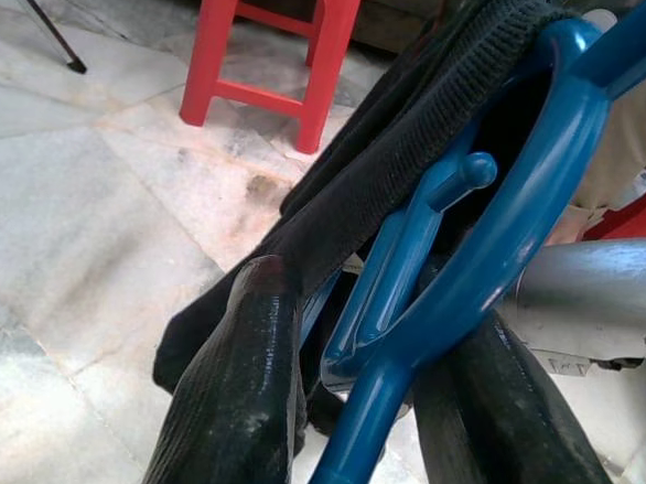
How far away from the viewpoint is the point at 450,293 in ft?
0.207

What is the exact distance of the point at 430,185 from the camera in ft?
0.281

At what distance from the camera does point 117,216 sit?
84.7 cm

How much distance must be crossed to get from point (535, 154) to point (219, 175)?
96.2 cm

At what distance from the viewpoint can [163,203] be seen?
0.897 meters

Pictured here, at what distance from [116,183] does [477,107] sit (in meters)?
0.921

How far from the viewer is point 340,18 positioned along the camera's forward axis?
866 millimetres

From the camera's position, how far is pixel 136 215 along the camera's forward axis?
2.830 feet

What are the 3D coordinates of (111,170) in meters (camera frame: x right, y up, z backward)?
(-0.427, 0.145, -0.892)

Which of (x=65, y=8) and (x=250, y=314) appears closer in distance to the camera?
(x=250, y=314)

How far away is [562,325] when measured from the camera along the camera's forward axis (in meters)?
0.307

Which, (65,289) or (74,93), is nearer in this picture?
(65,289)

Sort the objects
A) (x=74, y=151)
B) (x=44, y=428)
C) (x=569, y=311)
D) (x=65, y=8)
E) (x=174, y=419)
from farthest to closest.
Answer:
(x=65, y=8) → (x=74, y=151) → (x=44, y=428) → (x=569, y=311) → (x=174, y=419)

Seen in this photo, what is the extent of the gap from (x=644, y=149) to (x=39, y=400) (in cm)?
107.5

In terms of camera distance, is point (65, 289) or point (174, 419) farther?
point (65, 289)

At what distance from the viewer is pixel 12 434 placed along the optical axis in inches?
24.42

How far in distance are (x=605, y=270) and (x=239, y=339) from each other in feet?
1.006

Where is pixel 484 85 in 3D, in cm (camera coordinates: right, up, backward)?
(2.8, 2.7, -7.7)

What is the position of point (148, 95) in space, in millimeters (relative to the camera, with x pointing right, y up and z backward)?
(-402, 337, -1016)

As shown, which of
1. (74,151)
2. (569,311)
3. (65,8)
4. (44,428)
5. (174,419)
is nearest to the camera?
(174,419)

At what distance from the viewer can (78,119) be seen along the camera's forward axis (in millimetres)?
922

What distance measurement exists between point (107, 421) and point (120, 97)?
687mm
